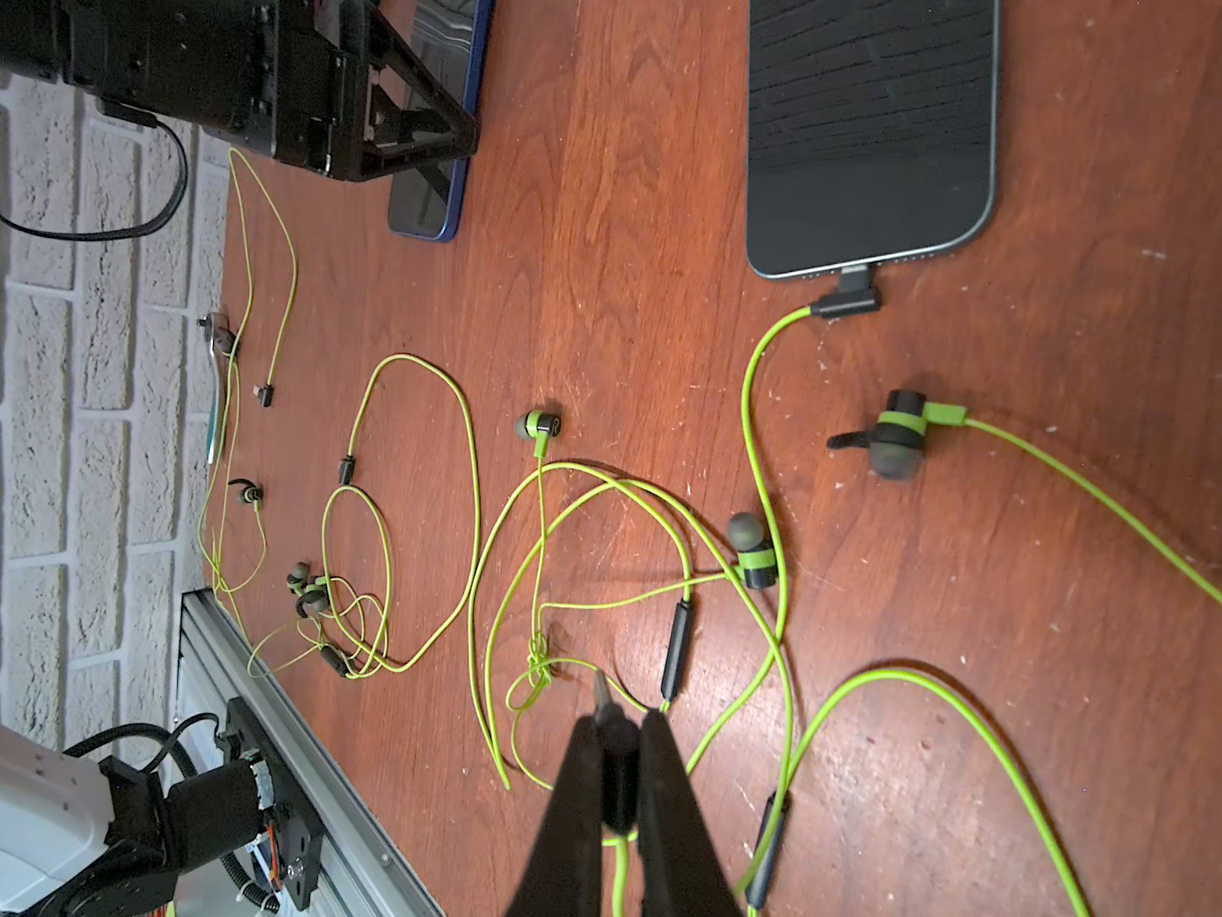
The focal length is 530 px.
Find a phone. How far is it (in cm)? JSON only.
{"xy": [871, 62], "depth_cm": 15.5}
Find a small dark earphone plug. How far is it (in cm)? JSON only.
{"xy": [896, 437], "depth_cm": 14.3}
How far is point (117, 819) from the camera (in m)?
0.356
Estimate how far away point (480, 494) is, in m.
0.277
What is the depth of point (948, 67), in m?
0.142
